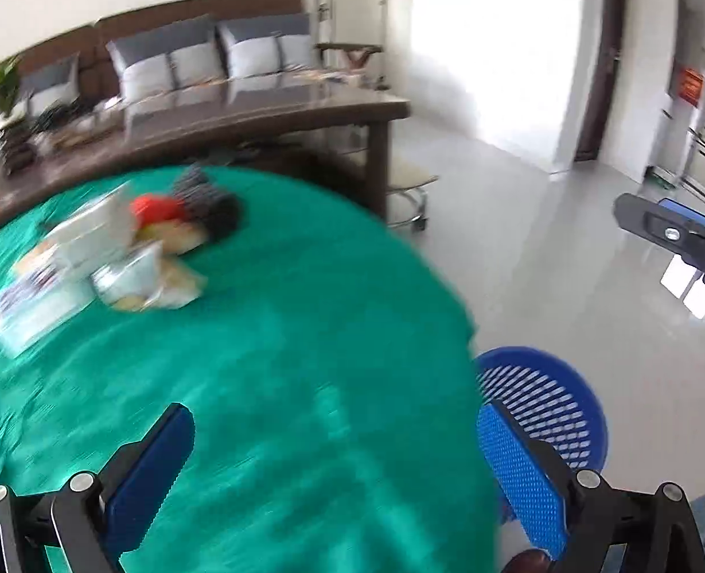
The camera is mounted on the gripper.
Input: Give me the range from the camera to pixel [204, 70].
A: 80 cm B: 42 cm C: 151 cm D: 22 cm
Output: C
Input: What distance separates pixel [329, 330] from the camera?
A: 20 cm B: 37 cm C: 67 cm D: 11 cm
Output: A
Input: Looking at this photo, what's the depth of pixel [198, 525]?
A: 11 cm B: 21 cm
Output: A
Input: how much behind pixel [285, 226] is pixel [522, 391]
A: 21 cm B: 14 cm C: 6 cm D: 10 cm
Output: A
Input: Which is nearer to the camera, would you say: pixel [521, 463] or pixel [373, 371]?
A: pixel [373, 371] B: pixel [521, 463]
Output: B
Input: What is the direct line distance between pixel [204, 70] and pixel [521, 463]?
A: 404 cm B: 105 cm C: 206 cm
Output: C
